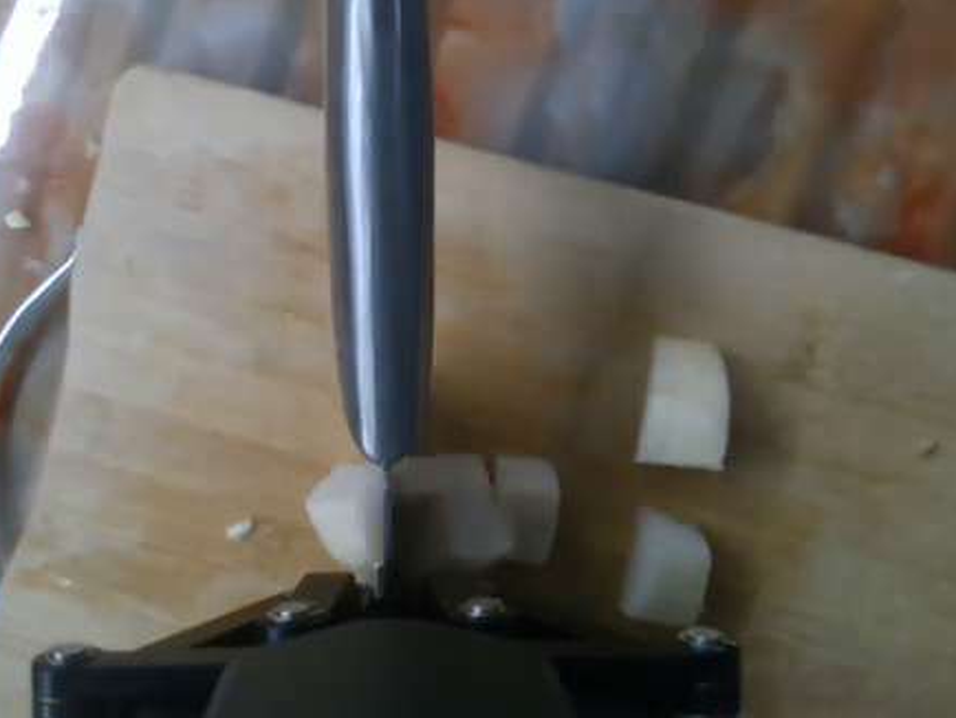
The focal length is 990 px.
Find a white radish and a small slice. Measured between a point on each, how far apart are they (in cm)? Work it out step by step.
White radish: pixel (688, 397), depth ≈ 24.8 cm
Small slice: pixel (668, 567), depth ≈ 26.0 cm
Offset across the image ≈ 4.5 cm
Depth offset = 26.0 - 24.8 = 1.2 cm
Total distance = √(offset across the image² + depth offset²) = √(4.5² + 1.2²) = 4.7 cm
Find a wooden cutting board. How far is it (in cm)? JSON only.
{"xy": [908, 589], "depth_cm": 26.6}
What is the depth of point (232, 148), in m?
0.283
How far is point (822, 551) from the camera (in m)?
0.268
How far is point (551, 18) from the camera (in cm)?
28.6
